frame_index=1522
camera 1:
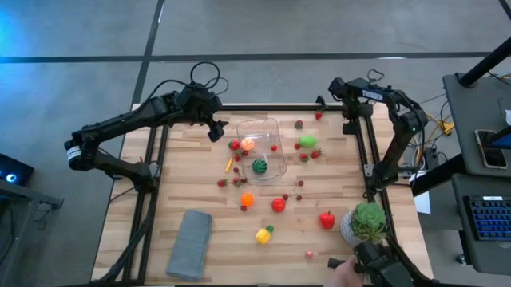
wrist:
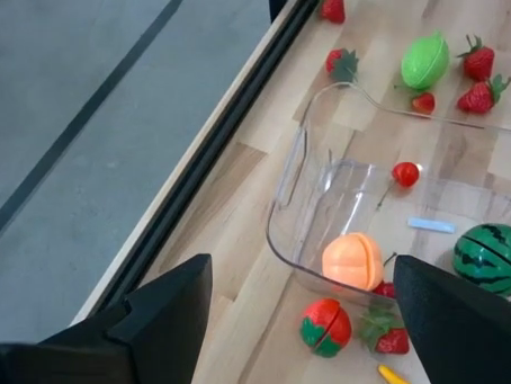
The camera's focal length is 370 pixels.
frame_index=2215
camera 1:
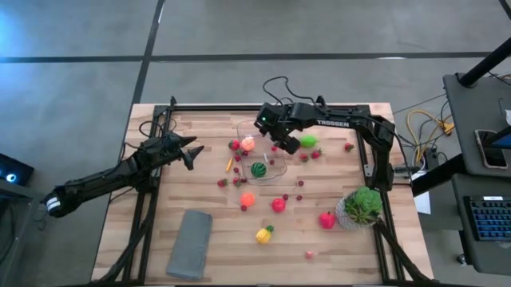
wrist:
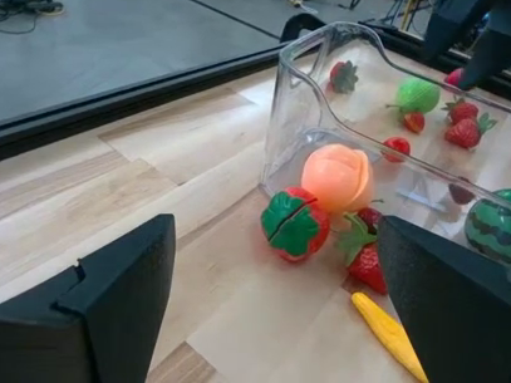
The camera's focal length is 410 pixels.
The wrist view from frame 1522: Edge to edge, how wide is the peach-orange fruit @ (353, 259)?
Roughly 5.1 centimetres.
